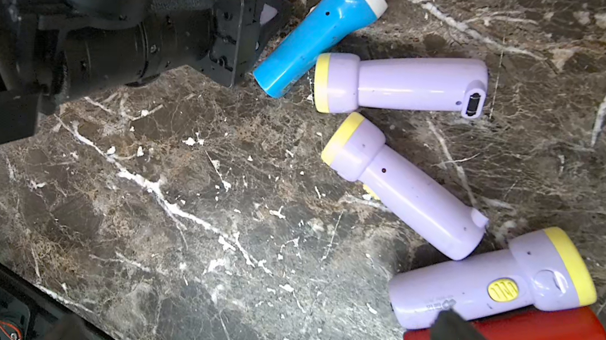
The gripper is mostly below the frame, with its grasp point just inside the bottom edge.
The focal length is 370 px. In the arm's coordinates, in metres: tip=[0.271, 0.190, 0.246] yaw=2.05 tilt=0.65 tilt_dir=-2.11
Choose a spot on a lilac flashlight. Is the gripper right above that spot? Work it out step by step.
Lilac flashlight: pixel (358, 154)
Where the gripper would land: (363, 207)
Error right in the picture ≈ 0.001 m
Error up in the picture ≈ 0.041 m
Picture right, in the arm's axes = (cos(yaw), sin(yaw)) = (cos(2.05), sin(2.05)) = (-0.461, 0.887)
Picture up, in the arm's axes = (-sin(yaw), cos(yaw)) = (-0.887, -0.461)
Move = error right * picture right + error up * picture up = 0.001 * (-0.461, 0.887) + 0.041 * (-0.887, -0.461) = (-0.037, -0.018) m
Target = tip + move = (0.271, 0.190) + (-0.037, -0.018) = (0.234, 0.172) m
Distance to move = sqrt((-0.037)^2 + (-0.018)^2) = 0.041 m
Lined up (within 0.02 m)? 0.041 >= 0.02, so no
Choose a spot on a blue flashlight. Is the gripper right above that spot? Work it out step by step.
Blue flashlight: pixel (350, 6)
Where the gripper would land: (363, 207)
Error right in the picture ≈ -0.003 m
Error up in the picture ≈ 0.147 m
Picture right, in the arm's axes = (cos(yaw), sin(yaw)) = (cos(2.05), sin(2.05)) = (-0.461, 0.887)
Picture up, in the arm's axes = (-sin(yaw), cos(yaw)) = (-0.887, -0.461)
Move = error right * picture right + error up * picture up = -0.003 * (-0.461, 0.887) + 0.147 * (-0.887, -0.461) = (-0.129, -0.070) m
Target = tip + move = (0.271, 0.190) + (-0.129, -0.070) = (0.142, 0.120) m
Distance to move = sqrt((-0.129)^2 + (-0.070)^2) = 0.147 m
Lined up (within 0.02 m)? 0.147 >= 0.02, so no
